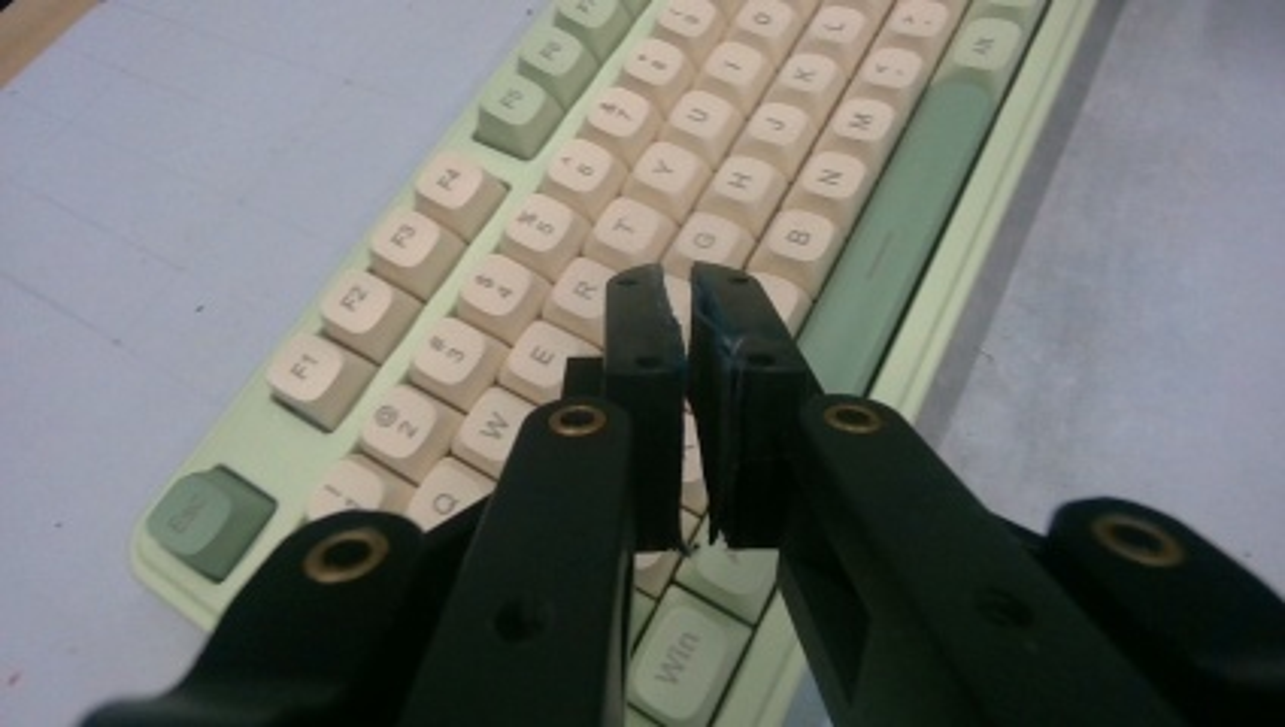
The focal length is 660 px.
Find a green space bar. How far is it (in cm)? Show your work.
Position in the image: (853, 319)
Opposite edges: (861, 215), (933, 248)
Size in pixels = √((933 − 861)² + (248 − 215)²) = 79 px
Real size ≈ 1.8 cm
Depth = focal length × real size / size in pixels = 660 × 1.8 / 79 = 15.0 cm
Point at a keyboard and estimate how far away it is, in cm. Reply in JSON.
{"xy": [774, 137], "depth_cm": 16.3}
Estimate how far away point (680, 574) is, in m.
0.128
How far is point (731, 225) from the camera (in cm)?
15.4
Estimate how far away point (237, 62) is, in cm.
26.0
